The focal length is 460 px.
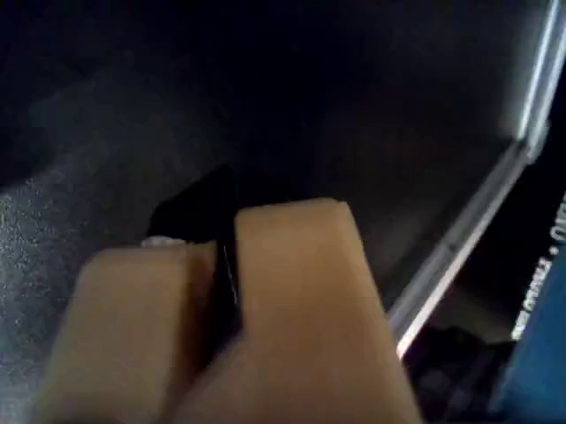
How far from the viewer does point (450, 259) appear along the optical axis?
348 mm

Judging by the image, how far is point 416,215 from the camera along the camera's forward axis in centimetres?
34.7

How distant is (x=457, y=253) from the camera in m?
0.35

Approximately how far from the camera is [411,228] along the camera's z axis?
1.126 feet
